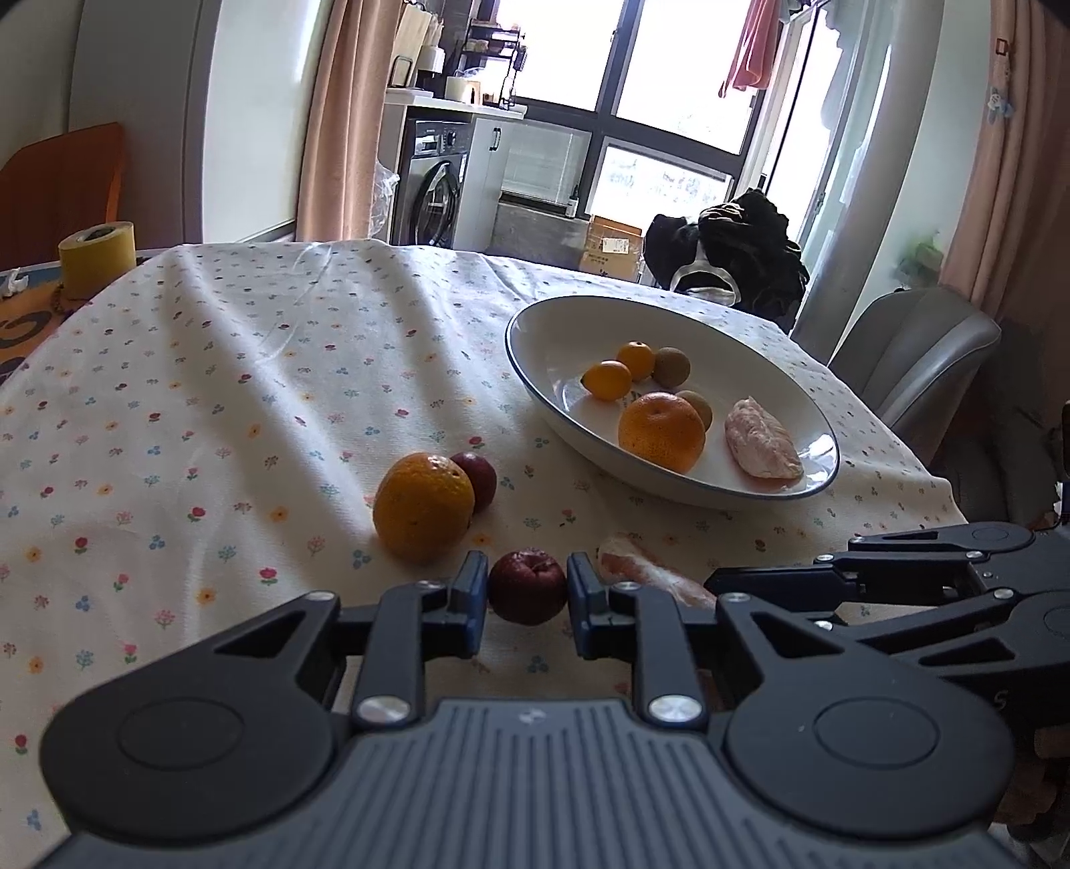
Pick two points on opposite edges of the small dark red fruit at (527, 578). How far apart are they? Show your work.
Real size ≈ 2.2 cm
Edges: (527, 548), (527, 626)
Size in the image = 626 - 548 = 78 px
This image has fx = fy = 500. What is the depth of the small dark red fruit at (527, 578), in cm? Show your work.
Depth = focal length · real size / size in the image = 500 · 2.2 / 78 = 14.1 cm
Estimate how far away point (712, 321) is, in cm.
49.4
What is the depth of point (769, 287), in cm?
108.6
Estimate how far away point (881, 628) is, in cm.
10.1
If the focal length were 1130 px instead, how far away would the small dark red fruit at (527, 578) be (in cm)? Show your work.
Depth = focal length · real size / size in the image = 1130 · 2.2 / 78 = 31.9 cm
